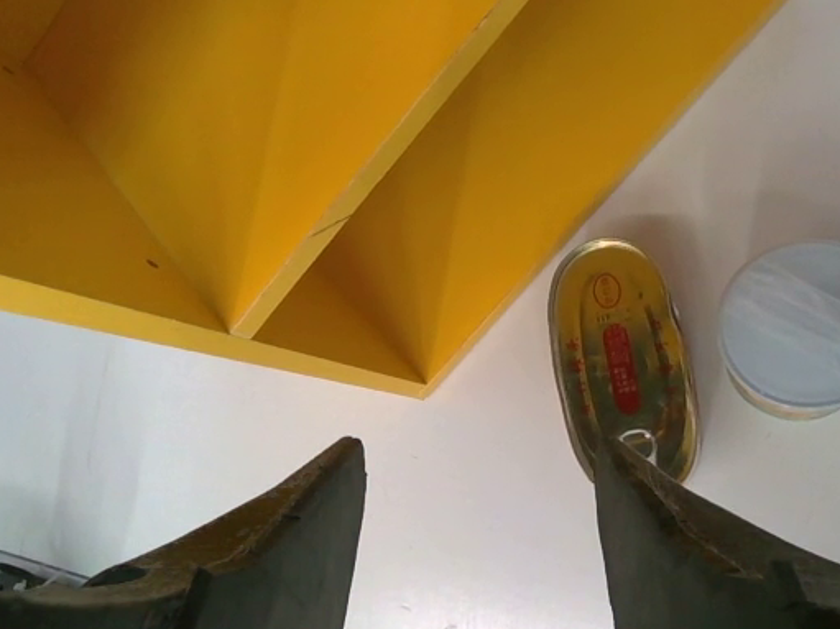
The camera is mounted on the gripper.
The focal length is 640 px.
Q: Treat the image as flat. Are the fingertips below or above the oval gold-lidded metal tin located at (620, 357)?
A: below
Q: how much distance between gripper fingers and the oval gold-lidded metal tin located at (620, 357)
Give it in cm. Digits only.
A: 21.9
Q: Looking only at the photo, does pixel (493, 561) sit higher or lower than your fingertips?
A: lower
